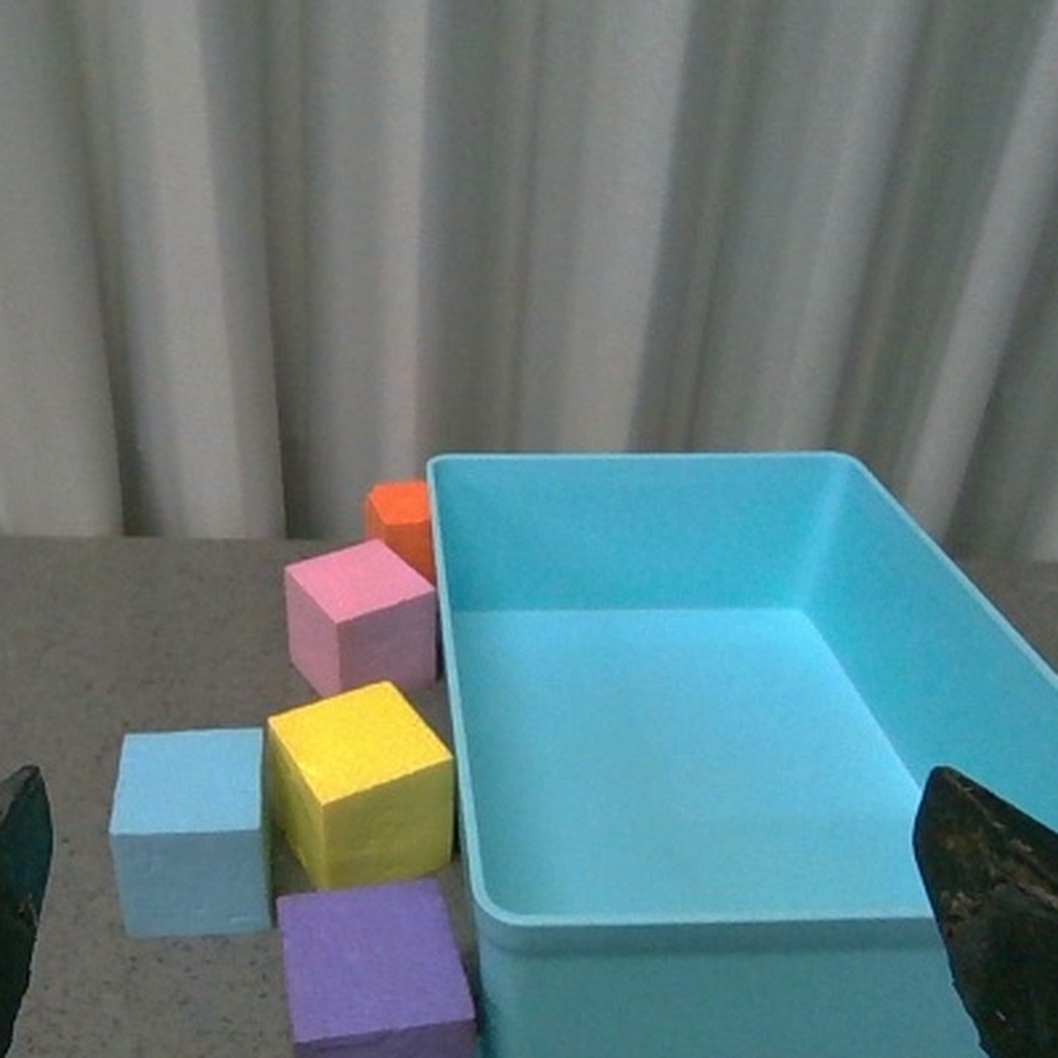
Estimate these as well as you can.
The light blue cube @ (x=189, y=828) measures 2.3 inches across.
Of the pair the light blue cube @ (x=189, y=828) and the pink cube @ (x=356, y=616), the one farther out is the pink cube.
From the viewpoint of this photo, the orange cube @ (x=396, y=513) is 24.4 inches away.
